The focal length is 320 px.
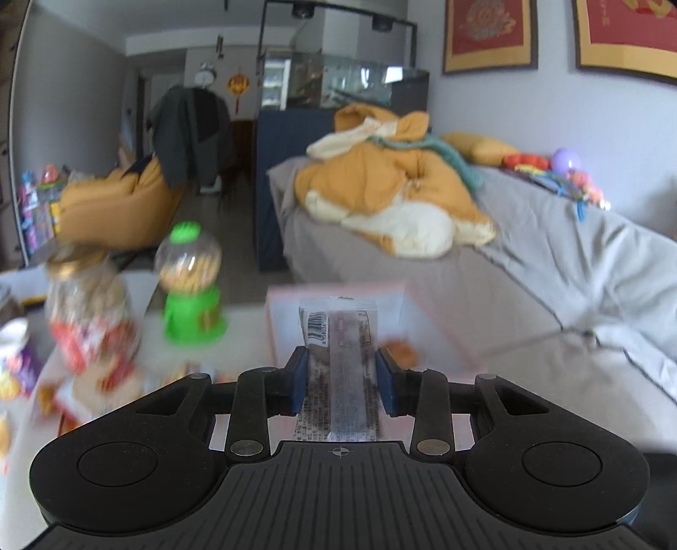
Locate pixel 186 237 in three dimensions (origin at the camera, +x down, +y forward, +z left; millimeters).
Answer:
(-51, 347, 184)

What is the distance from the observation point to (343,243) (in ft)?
3.29

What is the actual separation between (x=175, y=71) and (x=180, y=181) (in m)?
4.85

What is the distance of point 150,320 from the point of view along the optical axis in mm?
411

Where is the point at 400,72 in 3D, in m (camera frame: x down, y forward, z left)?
(-1.247, 1.593, -0.363)

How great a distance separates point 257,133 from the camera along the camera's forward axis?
4.668 feet

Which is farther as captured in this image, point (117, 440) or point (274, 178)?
point (274, 178)

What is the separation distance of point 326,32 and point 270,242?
7.788ft

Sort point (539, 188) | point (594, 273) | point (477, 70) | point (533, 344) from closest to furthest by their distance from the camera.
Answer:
1. point (533, 344)
2. point (594, 273)
3. point (539, 188)
4. point (477, 70)

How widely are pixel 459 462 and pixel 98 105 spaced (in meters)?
4.83

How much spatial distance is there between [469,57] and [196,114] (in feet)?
4.54

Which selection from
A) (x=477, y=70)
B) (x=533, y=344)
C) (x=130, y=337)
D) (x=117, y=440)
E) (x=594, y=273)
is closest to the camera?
(x=117, y=440)

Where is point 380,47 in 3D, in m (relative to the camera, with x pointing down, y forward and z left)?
(-1.937, 2.110, -0.337)

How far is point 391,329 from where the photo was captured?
44.3 cm

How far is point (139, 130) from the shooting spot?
14.070 ft

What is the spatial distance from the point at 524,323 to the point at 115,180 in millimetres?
1742

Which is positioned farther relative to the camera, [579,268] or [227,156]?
[227,156]

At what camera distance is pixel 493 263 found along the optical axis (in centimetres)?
89.4

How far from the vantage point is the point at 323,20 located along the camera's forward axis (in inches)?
95.34

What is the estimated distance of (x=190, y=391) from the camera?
0.08 metres

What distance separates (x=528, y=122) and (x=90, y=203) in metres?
2.01

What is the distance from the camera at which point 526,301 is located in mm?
724

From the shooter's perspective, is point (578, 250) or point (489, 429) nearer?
point (489, 429)
